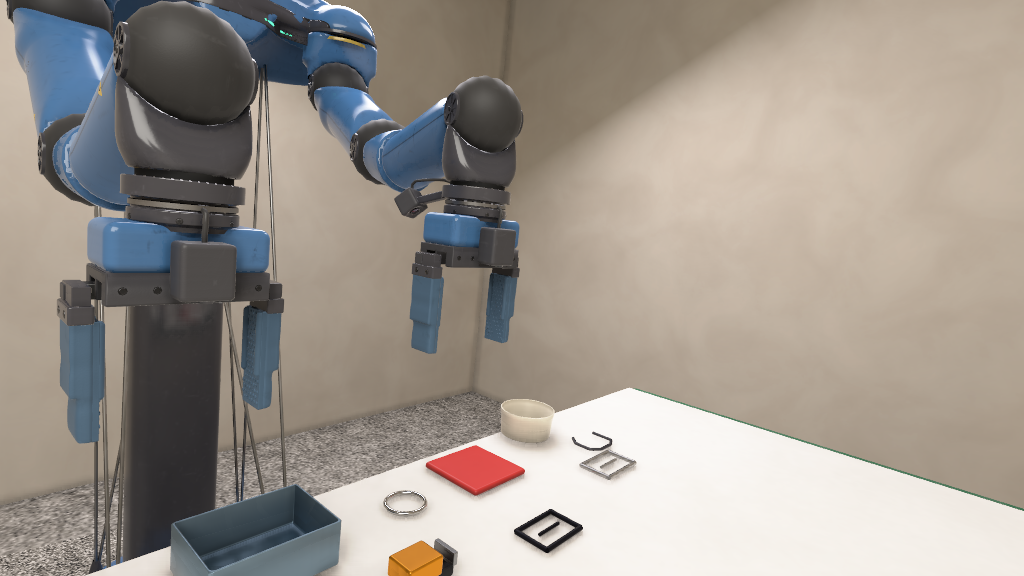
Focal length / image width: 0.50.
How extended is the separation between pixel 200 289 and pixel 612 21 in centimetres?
290.7

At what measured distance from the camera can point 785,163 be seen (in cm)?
224.7

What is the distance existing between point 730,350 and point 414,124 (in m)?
2.180

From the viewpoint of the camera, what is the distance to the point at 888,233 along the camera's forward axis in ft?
6.627

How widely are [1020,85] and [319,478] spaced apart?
9.641ft

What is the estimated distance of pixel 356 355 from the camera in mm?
2782

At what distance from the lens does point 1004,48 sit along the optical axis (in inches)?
70.77

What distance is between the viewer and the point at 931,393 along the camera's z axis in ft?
6.388

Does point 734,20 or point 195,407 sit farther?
point 734,20

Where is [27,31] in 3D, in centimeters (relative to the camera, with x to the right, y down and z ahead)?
(-58.7, -31.1, 64.0)

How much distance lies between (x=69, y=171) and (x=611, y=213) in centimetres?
252.6

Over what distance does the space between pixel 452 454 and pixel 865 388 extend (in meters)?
1.948

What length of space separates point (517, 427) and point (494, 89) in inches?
23.91

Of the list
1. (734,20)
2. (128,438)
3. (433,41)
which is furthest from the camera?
(433,41)

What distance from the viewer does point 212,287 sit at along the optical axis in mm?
327

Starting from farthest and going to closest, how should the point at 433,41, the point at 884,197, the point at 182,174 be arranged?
1. the point at 433,41
2. the point at 884,197
3. the point at 182,174

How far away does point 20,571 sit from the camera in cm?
151.0

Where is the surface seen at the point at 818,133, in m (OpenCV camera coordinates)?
(1.257, -0.633, 2.164)

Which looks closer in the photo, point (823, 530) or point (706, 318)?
point (823, 530)

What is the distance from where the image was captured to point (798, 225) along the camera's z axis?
7.285 feet

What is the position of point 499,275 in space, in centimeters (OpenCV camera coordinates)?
(-1.4, -1.4, 58.4)

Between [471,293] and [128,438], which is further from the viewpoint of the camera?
[471,293]

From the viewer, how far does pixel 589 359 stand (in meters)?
2.909
